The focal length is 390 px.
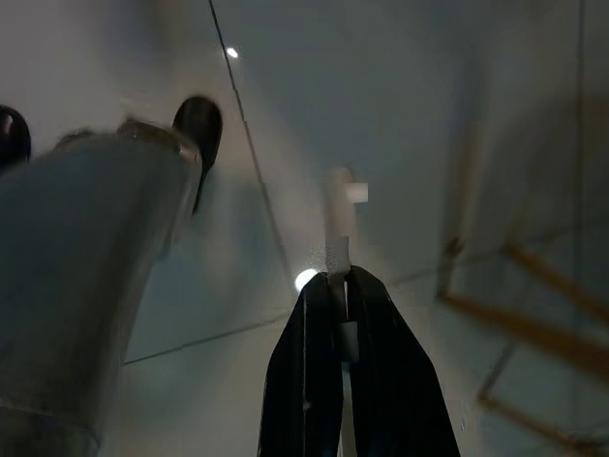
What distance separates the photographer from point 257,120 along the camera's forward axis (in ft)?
1.995

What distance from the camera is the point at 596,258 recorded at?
2.829ft

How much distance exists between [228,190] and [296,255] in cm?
15.9

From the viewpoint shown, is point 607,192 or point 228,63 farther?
point 607,192

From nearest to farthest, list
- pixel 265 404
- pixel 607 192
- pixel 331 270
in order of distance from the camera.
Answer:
1. pixel 265 404
2. pixel 331 270
3. pixel 607 192

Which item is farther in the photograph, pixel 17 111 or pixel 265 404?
pixel 17 111

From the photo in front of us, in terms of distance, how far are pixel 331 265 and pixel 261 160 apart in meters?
0.540

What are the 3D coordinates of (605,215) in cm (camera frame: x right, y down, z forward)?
(67.0, -2.9, 86.1)

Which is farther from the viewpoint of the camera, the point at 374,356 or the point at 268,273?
the point at 268,273

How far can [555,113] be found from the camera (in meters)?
0.832

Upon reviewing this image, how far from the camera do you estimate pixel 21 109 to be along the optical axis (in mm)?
542

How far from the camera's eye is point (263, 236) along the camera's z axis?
65.8 centimetres

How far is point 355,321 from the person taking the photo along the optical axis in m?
0.085

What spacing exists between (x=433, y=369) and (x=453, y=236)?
0.717 m

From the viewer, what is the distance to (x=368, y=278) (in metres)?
0.095

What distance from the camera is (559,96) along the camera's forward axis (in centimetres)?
83.2

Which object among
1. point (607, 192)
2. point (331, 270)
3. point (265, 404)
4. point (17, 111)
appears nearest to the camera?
point (265, 404)

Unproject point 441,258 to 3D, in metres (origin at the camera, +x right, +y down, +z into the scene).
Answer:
(0.259, 0.058, 0.739)

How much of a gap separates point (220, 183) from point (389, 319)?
0.568 metres

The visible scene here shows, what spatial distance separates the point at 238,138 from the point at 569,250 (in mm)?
746

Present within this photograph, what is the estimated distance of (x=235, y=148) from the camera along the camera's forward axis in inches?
24.12

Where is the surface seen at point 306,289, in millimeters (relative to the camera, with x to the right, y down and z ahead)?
(0, 15, 94)

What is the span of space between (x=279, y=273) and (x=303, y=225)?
0.311 ft
